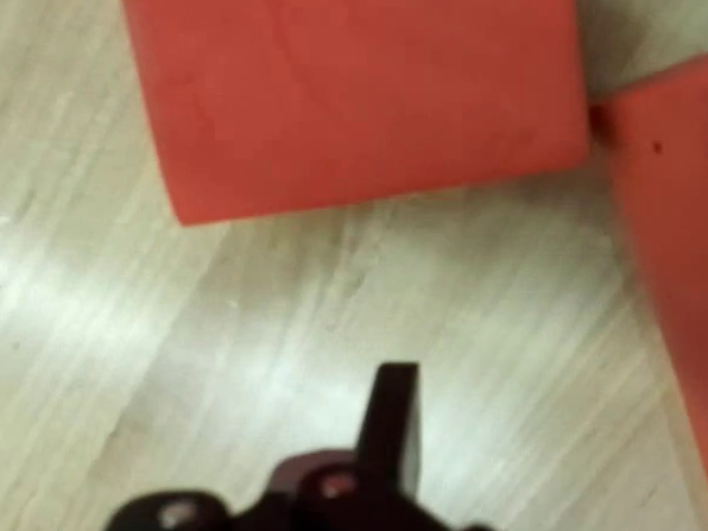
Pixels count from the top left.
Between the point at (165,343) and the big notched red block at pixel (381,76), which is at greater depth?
point at (165,343)

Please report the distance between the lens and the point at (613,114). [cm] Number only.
15.3

